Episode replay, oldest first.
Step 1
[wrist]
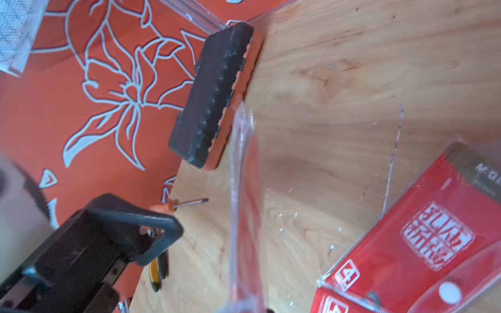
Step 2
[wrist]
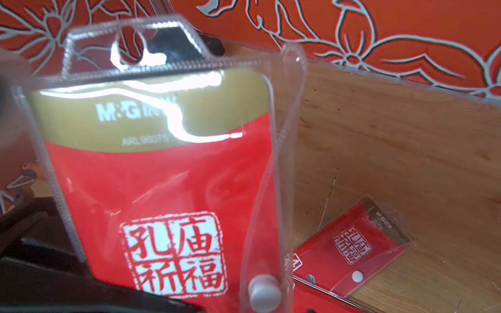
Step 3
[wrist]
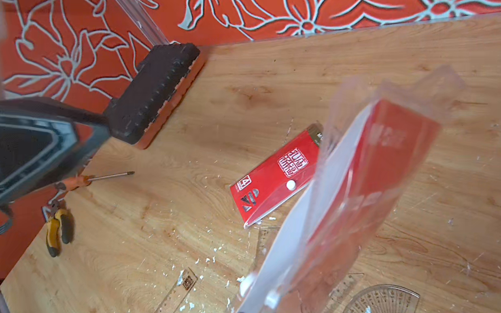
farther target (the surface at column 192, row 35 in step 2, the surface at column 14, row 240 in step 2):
the surface at column 14, row 240 in step 2
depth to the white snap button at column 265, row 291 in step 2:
10.1 centimetres
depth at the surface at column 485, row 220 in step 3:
25.8 centimetres
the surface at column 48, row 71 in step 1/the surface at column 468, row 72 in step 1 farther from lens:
the surface at column 48, row 71 in step 1
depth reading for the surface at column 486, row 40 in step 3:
36.0 centimetres
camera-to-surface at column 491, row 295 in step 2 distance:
28.9 centimetres
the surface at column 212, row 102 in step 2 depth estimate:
8.2 centimetres
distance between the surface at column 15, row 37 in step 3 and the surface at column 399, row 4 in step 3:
79.1 centimetres
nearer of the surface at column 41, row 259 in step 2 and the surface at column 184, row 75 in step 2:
the surface at column 184, row 75 in step 2
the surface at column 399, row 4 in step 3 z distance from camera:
45.4 centimetres
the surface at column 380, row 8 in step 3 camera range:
47.4 centimetres
